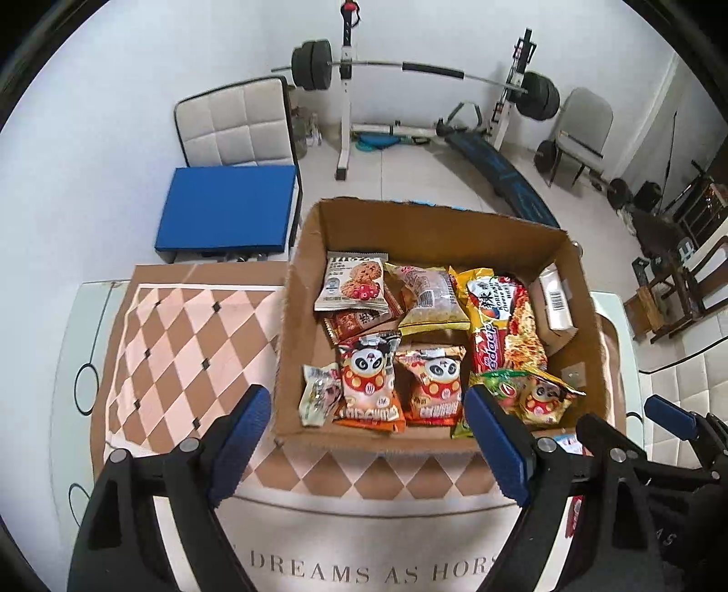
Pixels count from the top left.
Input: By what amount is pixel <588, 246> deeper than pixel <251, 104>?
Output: 79.1 cm
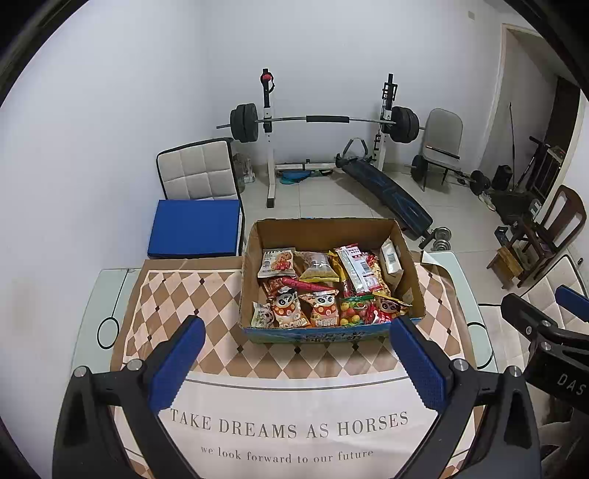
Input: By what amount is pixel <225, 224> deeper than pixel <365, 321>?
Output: 61.2 cm
